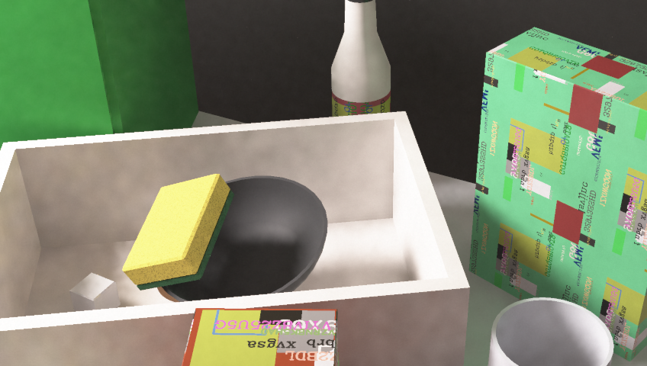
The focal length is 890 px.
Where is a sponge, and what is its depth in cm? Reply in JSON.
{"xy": [179, 232], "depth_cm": 71.7}
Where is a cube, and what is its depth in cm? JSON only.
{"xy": [94, 293], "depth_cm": 78.5}
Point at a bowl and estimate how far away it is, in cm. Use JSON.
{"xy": [262, 242], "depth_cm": 80.5}
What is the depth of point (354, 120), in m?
0.848
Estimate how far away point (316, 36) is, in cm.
128.7
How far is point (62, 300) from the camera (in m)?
0.823
